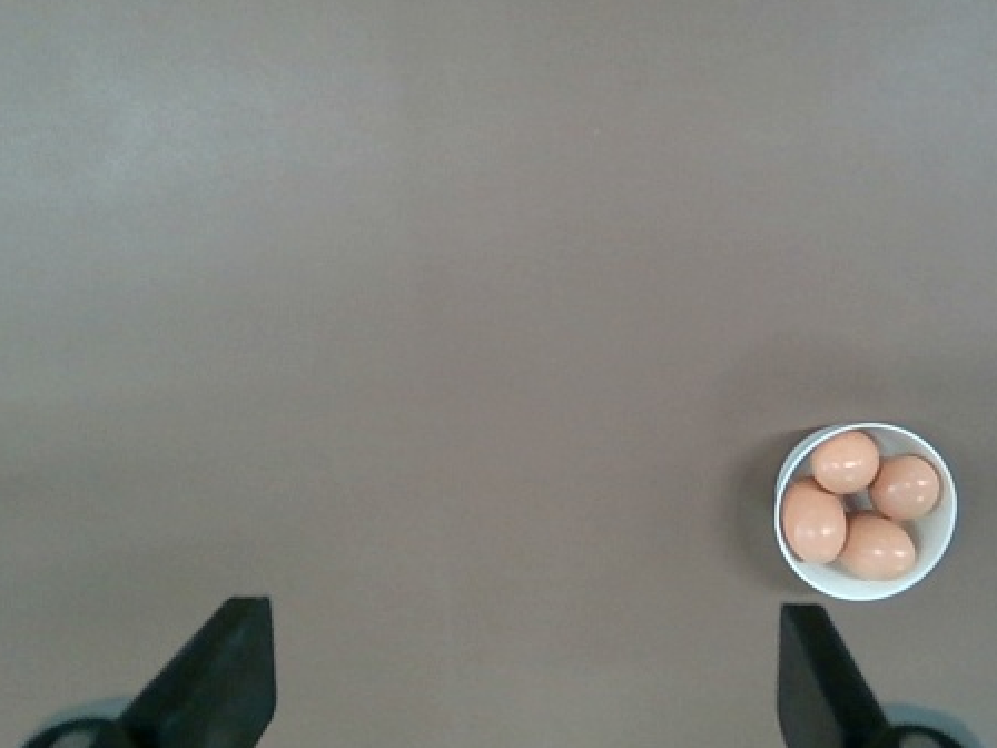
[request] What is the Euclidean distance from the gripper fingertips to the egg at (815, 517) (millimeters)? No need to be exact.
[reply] ~424 mm
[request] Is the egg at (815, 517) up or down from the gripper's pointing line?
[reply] down
